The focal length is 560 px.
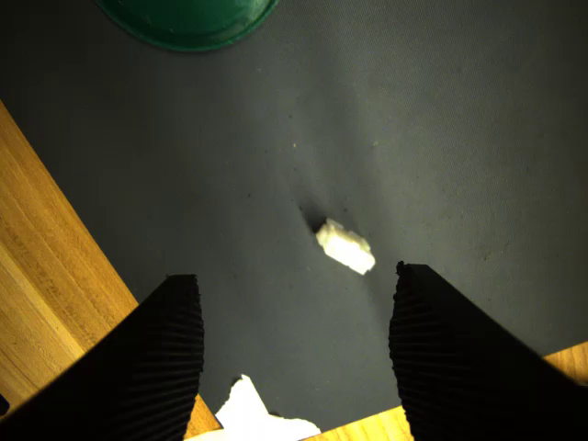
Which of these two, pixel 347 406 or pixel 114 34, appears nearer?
pixel 114 34

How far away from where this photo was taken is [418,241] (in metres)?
0.304

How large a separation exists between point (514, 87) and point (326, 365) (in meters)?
0.184

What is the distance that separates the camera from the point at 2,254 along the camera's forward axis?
29.2cm

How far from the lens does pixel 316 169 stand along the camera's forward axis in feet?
0.932

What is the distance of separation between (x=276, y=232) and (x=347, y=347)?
0.279ft

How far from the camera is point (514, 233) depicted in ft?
1.012

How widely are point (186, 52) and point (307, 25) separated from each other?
0.057m

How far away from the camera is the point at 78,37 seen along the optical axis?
0.252m

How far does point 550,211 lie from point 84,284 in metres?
0.257

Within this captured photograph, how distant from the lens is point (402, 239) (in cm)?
30.3

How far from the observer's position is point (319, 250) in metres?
0.303

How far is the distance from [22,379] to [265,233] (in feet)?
0.553

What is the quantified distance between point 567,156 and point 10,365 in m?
0.327

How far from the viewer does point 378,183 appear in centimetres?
28.8

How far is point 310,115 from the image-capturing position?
27.2 cm

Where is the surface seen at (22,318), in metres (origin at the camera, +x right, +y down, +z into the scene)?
(-0.150, 0.053, 0.309)

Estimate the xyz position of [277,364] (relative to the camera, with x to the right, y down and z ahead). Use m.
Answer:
(-0.010, 0.084, 0.329)

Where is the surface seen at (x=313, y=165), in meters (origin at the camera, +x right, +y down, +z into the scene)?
(0.009, -0.028, 0.283)
